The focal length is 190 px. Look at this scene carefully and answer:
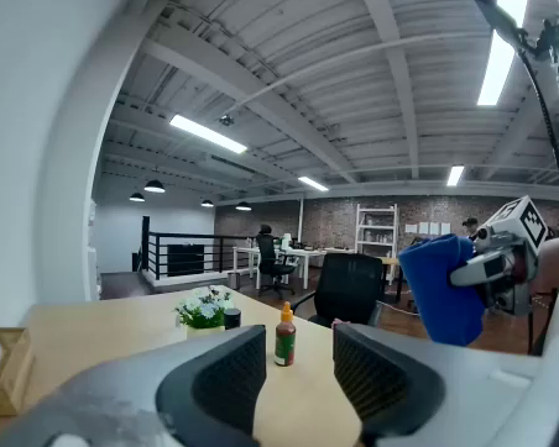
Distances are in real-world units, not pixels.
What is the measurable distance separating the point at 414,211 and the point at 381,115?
9.466 ft

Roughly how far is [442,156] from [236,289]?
16.095 ft

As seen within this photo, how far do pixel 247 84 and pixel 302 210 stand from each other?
168.59 inches

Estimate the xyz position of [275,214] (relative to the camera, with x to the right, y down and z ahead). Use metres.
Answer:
(-0.140, -0.297, 5.977)

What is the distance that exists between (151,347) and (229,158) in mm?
4099

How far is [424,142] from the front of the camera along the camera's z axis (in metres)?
2.728

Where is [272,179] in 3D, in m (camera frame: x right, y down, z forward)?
(-0.205, -1.293, 5.427)

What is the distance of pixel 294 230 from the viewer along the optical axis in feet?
18.730

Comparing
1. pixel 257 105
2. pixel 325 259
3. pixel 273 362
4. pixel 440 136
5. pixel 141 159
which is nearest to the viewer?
pixel 273 362

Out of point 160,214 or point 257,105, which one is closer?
point 257,105

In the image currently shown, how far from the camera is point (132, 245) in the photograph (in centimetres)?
507.5

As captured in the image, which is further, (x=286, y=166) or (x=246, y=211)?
(x=246, y=211)

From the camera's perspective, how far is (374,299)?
116.4 cm

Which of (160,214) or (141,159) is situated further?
(160,214)

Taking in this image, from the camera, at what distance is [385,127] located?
2624mm

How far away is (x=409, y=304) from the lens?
2.575 m

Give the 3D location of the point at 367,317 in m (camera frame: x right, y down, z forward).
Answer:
(0.631, 0.684, 1.170)

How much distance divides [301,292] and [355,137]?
310.1 cm

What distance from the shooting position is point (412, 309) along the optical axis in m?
2.422

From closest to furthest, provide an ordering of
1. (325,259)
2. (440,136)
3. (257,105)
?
(325,259) → (257,105) → (440,136)

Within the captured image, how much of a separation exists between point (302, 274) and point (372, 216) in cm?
242.8

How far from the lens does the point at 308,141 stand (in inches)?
112.14

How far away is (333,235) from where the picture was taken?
5264 mm
